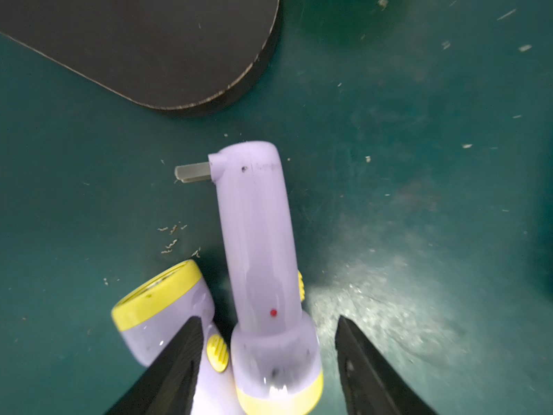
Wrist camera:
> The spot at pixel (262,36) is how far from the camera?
118 millimeters
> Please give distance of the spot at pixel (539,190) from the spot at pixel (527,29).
82 millimeters
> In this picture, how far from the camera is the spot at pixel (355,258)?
142 millimeters
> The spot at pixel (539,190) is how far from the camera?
133 millimeters
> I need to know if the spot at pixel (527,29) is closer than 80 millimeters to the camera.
Nope
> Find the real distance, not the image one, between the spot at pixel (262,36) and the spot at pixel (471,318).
188 millimeters
